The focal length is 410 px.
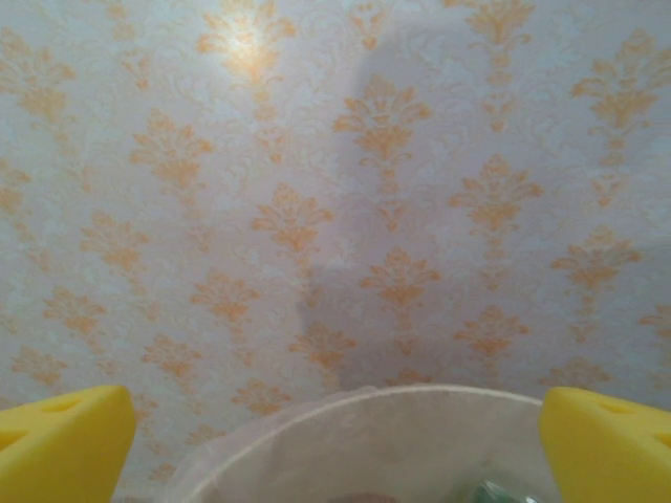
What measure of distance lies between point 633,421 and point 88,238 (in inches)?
13.77

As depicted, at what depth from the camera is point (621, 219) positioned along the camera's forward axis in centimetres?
27.9

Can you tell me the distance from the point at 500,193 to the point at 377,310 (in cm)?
13.0

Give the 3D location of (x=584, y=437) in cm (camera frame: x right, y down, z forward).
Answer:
(4.9, 3.6, 7.9)

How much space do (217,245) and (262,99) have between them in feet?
0.382

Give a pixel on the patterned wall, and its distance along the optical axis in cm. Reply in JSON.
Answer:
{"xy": [314, 189], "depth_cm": 28.5}

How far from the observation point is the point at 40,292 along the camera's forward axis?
354 mm

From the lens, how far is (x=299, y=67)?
24.5 centimetres

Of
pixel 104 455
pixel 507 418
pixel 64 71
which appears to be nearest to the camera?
pixel 104 455

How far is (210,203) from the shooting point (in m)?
0.297

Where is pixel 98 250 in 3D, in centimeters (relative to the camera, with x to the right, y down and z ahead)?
(-18.5, -0.1, 32.6)

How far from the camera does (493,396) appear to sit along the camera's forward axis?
0.647ft

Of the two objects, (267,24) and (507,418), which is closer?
(507,418)

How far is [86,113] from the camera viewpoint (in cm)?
26.9

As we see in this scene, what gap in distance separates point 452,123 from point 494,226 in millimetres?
82

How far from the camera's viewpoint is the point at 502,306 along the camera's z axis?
1.064ft

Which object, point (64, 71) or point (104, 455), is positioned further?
point (64, 71)

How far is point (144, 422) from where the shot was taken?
0.435 m
